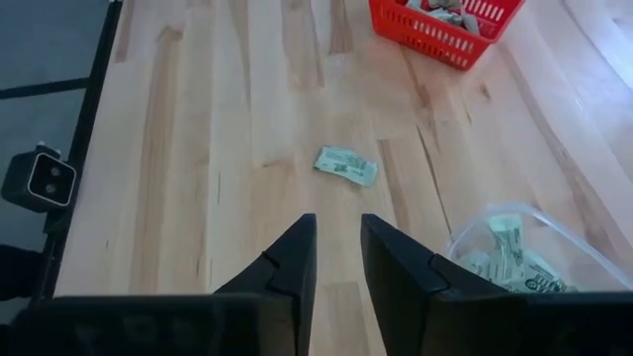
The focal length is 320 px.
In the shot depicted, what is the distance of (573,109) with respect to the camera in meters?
0.332

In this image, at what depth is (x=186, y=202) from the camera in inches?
12.60

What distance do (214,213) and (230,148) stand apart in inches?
2.85

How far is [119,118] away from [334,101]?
252 mm

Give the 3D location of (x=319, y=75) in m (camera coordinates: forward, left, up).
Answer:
(0.378, -0.007, 0.118)

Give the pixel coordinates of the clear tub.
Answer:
(514, 251)

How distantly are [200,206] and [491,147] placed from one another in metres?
0.294

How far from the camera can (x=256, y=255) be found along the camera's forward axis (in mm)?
291

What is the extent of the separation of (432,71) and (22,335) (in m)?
0.398

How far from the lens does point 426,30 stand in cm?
34.4

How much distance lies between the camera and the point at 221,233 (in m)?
0.302

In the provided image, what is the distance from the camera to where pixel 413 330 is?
0.068m

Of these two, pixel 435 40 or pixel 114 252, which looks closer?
pixel 114 252

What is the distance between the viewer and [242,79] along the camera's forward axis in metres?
0.385

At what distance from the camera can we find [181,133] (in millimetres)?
357

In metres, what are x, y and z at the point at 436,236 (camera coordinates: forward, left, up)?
(0.286, -0.109, -0.054)

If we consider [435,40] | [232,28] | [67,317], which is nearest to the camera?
[67,317]

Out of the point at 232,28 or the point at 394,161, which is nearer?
the point at 394,161
